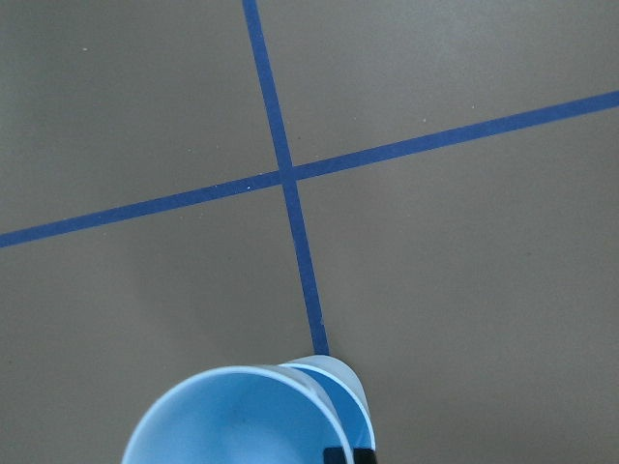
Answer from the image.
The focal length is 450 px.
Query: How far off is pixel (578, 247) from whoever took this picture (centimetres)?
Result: Pixel (578, 247) sits about 28cm away.
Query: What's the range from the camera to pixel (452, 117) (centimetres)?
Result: 30cm.
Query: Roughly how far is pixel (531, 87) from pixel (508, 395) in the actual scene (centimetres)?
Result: That's roughly 20cm.
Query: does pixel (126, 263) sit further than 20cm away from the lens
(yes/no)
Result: Yes
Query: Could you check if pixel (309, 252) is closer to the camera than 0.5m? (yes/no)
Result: Yes
